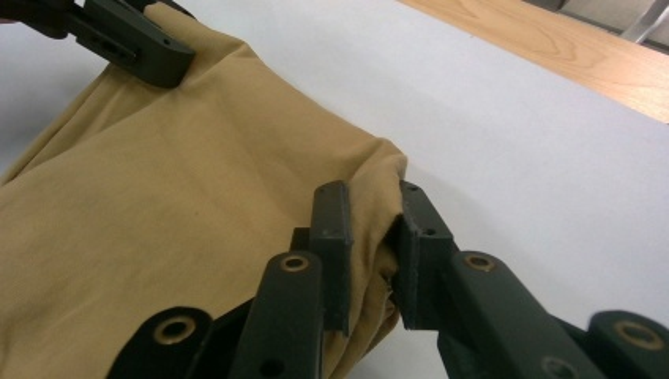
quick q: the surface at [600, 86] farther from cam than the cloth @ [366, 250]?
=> Yes
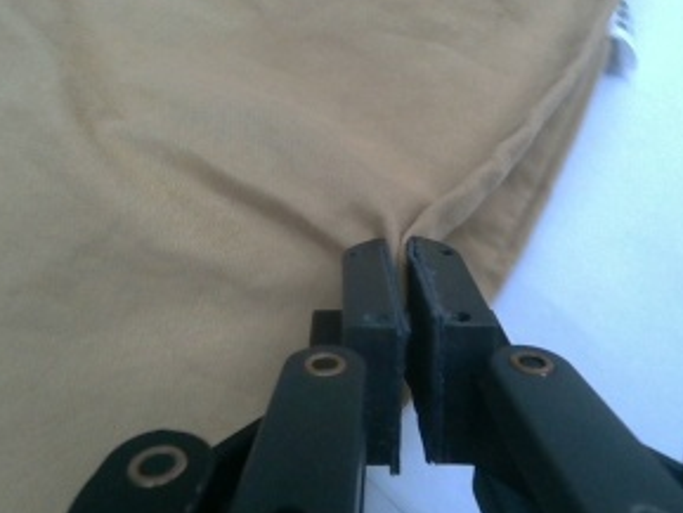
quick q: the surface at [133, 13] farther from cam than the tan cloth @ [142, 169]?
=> Yes
